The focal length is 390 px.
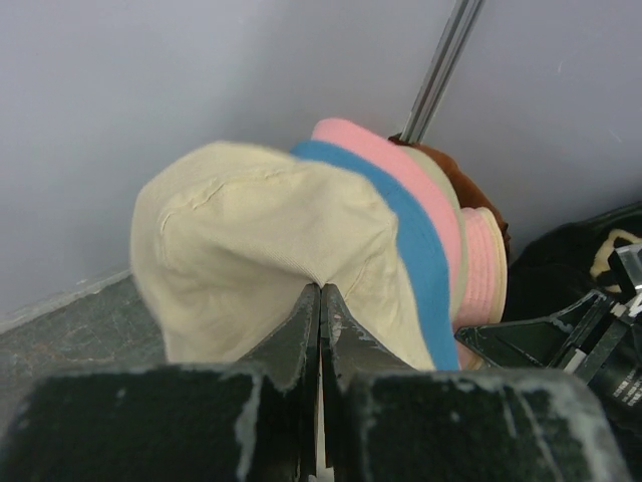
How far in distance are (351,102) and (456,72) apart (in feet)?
0.686

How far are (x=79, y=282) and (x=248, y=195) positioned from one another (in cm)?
43.6

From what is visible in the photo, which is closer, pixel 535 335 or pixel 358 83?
pixel 535 335

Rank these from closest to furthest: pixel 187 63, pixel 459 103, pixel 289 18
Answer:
pixel 187 63 → pixel 289 18 → pixel 459 103

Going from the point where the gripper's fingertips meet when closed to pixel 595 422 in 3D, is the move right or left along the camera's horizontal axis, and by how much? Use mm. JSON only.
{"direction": "right", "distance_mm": 24}

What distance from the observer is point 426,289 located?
322 mm

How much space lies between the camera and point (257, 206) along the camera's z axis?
0.561 ft

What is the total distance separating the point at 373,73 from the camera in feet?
1.864

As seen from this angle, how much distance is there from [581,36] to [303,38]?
1.168 ft

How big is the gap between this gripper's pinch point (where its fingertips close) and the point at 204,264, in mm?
53

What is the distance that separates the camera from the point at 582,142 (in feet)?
1.799

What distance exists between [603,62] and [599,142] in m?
0.102

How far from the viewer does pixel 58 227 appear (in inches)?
16.62

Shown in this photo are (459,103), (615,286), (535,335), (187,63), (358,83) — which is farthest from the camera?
(459,103)

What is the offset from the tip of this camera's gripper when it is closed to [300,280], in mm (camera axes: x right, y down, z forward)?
(-8, -3, 5)

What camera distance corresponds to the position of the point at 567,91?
0.535 meters

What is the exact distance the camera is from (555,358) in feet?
1.023

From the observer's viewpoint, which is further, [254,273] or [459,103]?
[459,103]

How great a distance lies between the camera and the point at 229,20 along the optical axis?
0.366m

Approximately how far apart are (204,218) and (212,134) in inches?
12.70

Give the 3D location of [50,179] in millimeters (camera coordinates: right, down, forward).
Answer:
(-267, -59, 374)

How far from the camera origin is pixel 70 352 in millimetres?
472

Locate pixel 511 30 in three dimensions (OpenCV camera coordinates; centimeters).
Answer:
(26.4, -30.0, 55.5)

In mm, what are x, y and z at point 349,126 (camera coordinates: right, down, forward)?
(21, -105, 359)

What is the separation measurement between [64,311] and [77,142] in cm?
25.0

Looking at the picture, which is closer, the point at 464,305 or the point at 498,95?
the point at 464,305

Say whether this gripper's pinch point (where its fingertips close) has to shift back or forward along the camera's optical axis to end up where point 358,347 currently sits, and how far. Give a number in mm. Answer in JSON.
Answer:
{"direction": "back", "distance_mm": 63}
